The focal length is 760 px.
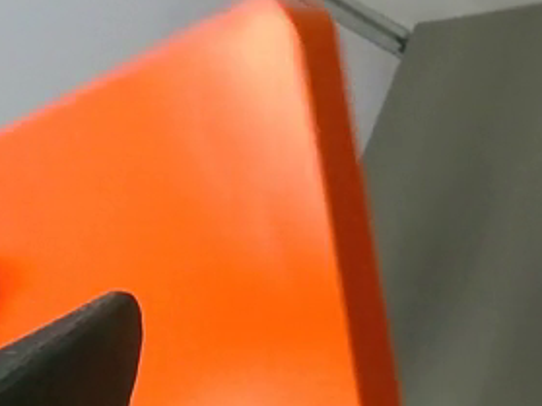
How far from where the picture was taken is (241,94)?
0.762 ft

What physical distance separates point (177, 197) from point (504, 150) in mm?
474

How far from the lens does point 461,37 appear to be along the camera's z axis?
2.644 ft

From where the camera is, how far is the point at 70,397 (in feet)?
0.393

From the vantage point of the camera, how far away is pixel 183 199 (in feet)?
0.860

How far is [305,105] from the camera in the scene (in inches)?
8.32

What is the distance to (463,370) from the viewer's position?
0.612 m

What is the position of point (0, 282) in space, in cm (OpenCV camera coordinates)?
(-12.8, 3.8, 38.8)

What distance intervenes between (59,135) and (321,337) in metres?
0.161

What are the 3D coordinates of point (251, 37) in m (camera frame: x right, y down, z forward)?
(-0.005, -0.048, 0.226)

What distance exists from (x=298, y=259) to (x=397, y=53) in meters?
0.786

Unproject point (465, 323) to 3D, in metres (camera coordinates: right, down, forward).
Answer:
(0.165, 0.102, 0.631)

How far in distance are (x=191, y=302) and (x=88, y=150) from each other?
0.269 feet

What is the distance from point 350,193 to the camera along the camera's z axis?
214mm

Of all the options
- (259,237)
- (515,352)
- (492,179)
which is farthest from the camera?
(492,179)

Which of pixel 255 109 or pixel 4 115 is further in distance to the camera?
pixel 4 115

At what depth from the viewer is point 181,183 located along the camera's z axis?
0.860 ft

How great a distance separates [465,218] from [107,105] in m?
0.460

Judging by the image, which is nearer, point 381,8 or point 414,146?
point 414,146

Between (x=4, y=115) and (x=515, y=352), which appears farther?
(x=4, y=115)

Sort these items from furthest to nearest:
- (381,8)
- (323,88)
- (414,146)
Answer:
(381,8) → (414,146) → (323,88)

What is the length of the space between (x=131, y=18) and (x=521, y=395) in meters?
0.574

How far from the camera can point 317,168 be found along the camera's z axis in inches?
8.30
